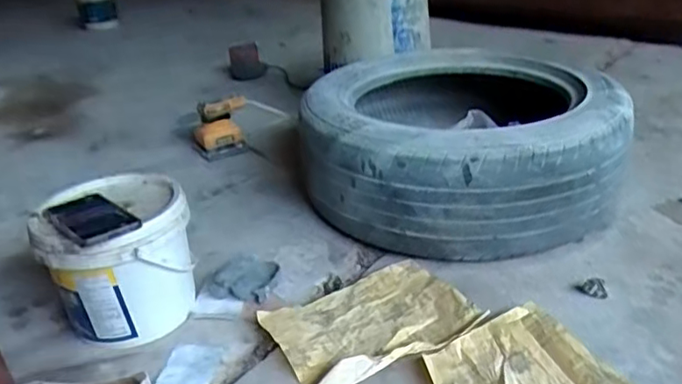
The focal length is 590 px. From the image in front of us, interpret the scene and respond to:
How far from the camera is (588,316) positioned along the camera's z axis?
80.8 centimetres

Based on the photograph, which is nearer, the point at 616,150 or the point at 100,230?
the point at 100,230

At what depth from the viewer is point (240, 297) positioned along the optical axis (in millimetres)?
864

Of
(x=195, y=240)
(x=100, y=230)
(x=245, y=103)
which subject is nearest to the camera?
(x=100, y=230)

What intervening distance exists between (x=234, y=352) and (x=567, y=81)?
0.825 meters

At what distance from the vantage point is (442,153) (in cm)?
83.3

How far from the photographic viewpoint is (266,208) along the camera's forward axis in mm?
1125

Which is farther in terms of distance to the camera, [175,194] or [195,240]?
[195,240]

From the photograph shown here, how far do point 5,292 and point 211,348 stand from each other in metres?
0.385

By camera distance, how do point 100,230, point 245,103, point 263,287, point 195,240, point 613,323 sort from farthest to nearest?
1. point 245,103
2. point 195,240
3. point 263,287
4. point 613,323
5. point 100,230

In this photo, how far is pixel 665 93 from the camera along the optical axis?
149.3cm

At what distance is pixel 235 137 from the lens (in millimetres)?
1313

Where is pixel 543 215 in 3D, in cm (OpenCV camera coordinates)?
(30.0, 3.4, 87.2)

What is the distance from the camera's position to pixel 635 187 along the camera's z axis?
108.4 cm

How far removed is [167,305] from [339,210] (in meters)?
0.318

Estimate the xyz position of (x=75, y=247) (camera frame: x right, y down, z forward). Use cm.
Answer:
(-32.2, 6.8, 71.8)

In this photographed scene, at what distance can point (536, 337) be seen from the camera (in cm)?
75.9

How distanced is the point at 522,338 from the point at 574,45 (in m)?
1.261

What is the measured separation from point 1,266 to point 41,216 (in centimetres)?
34.0

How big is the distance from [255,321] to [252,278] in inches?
3.39

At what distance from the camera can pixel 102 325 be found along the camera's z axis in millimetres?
795

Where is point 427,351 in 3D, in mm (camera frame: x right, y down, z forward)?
(108, 200, 742)

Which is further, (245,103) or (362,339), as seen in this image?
(245,103)
